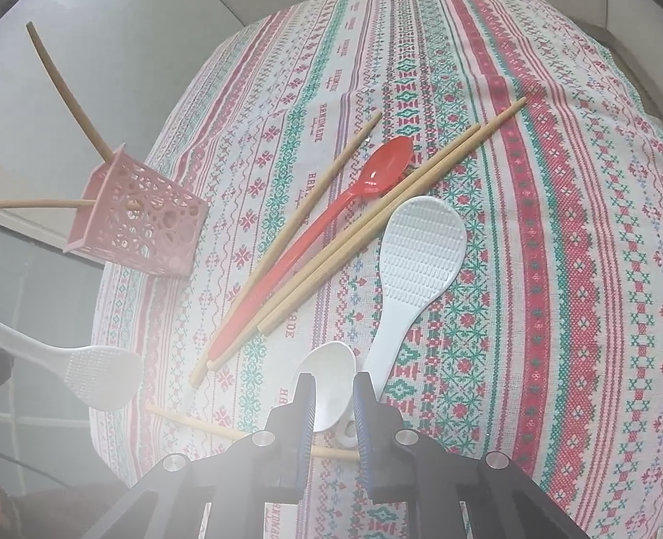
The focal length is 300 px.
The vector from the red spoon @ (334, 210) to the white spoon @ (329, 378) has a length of 3.7 inches.
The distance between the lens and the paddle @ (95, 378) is 5.0 inches.
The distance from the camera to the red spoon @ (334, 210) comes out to 6.7 inches.
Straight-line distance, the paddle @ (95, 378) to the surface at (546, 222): 10.7 inches.
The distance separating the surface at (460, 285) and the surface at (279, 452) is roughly 4.5 inches.
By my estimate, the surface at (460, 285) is 5.5 inches from the camera.
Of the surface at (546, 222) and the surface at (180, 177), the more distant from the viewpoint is the surface at (180, 177).
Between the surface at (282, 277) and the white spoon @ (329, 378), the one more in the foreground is the white spoon @ (329, 378).
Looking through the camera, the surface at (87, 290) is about 14.2 inches away.
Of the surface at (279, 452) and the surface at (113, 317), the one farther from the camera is the surface at (113, 317).
